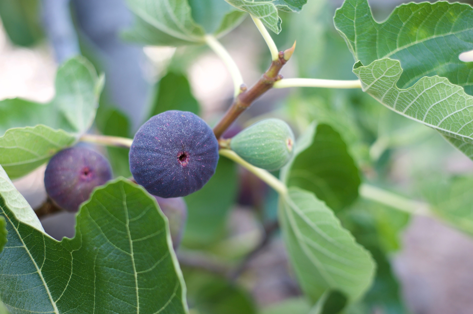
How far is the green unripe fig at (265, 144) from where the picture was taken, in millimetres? 218 millimetres.
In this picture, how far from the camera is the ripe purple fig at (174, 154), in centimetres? 19.8 centimetres.
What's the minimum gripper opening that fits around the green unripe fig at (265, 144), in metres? 0.024 metres.
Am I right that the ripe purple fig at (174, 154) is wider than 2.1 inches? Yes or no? No.
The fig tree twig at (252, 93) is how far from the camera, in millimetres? 221 millimetres.
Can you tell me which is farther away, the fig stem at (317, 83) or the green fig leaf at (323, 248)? The green fig leaf.
